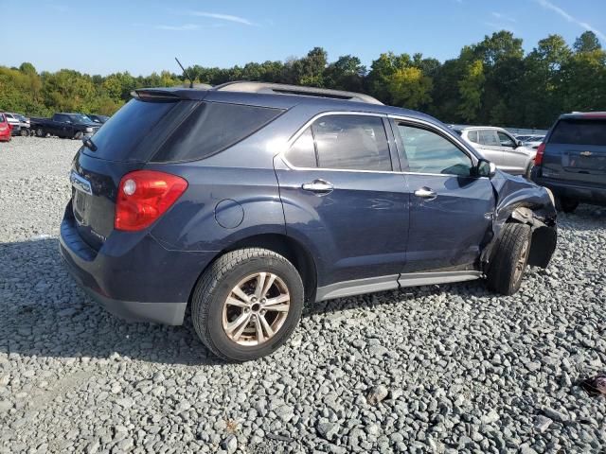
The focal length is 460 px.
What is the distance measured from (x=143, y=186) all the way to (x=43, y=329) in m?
1.61

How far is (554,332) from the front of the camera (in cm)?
389

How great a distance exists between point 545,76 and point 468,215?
67828 millimetres

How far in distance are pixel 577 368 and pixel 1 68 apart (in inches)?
3128

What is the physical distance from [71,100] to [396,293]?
218 ft

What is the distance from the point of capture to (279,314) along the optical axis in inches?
128

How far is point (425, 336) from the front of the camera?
3707mm

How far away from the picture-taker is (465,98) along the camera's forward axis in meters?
69.2

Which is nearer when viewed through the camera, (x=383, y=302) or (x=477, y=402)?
(x=477, y=402)

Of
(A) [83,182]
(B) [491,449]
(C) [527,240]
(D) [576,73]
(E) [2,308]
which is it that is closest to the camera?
(B) [491,449]

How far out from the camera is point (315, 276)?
3.40m

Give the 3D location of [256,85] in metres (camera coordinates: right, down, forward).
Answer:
(-0.35, -1.05, 3.43)

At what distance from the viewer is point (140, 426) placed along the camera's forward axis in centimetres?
253

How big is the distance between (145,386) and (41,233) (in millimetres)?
4076

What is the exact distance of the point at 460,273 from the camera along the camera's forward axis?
14.2 ft

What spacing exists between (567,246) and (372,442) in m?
5.33

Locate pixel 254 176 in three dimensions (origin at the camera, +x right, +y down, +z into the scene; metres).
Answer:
(-0.32, -0.33, 3.00)

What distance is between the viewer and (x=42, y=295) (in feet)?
13.4

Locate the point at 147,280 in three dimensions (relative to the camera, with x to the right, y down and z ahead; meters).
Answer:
(-0.95, 0.33, 2.81)

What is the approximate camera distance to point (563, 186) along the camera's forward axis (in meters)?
8.23

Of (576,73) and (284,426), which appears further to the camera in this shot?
(576,73)

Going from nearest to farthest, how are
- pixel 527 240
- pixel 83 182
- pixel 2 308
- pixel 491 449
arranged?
pixel 491 449 → pixel 83 182 → pixel 2 308 → pixel 527 240

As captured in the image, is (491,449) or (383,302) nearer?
(491,449)
